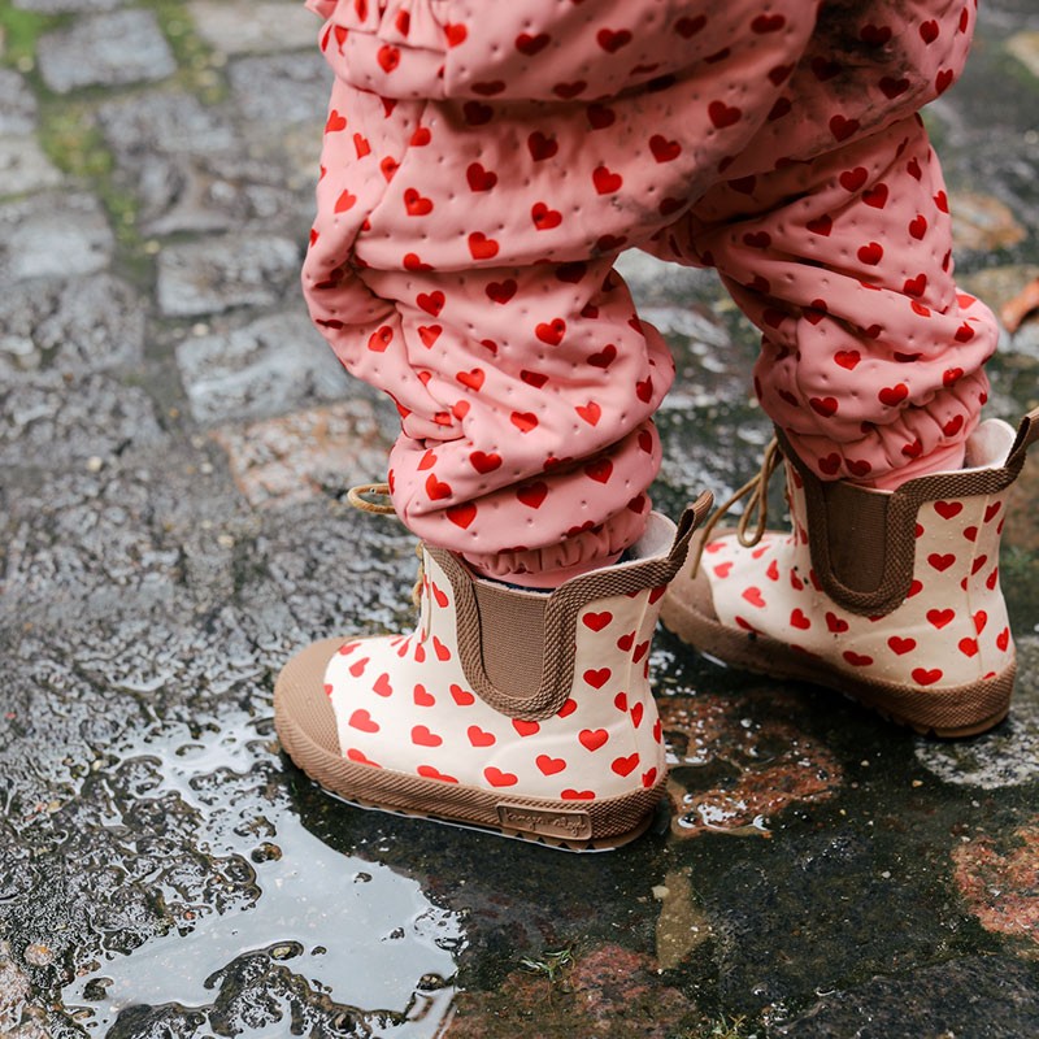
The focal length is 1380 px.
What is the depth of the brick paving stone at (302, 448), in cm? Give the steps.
Edge pixels: (231, 472), (387, 438)
Actual span ≈ 23.1 cm
Span in the image = √((387 - 231)² + (472 - 438)²) = 160 px
Distance from the camera = focal length · actual span / span in the image = 1380 · 23.1 / 160 = 199.2 cm
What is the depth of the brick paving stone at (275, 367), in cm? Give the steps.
Edge pixels: (184, 388), (330, 351)
Actual span ≈ 23.7 cm
Span in the image = √((330 - 184)² + (388 - 351)²) = 151 px
Distance from the camera = focal length · actual span / span in the image = 1380 · 23.7 / 151 = 216.6 cm
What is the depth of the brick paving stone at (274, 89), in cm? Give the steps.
Edge pixels: (230, 82), (331, 82)
Actual span ≈ 21.8 cm
Span in the image = 331 - 230 = 101 px
Distance from the camera = focal length · actual span / span in the image = 1380 · 21.8 / 101 = 297.9 cm
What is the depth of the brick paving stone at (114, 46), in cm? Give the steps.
Edge pixels: (38, 61), (167, 43)
Actual span ≈ 29.5 cm
Span in the image = √((167 - 38)² + (61 - 43)²) = 130 px
Distance from the camera = focal length · actual span / span in the image = 1380 · 29.5 / 130 = 313.2 cm
